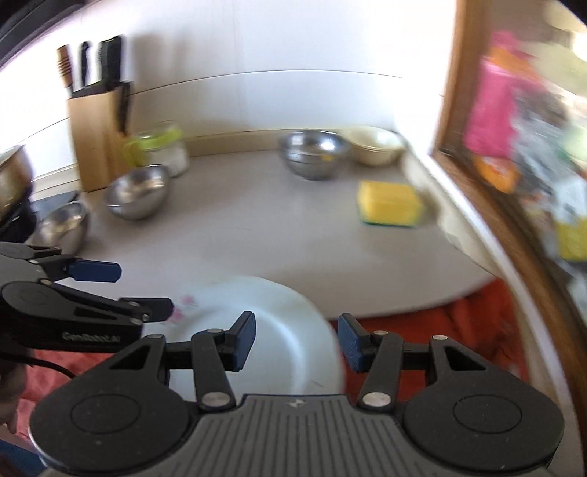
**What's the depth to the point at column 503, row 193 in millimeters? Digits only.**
259

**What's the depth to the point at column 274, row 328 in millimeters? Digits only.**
227

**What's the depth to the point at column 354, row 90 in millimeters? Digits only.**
451

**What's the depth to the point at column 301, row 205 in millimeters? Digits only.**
381

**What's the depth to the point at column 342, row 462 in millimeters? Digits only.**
38

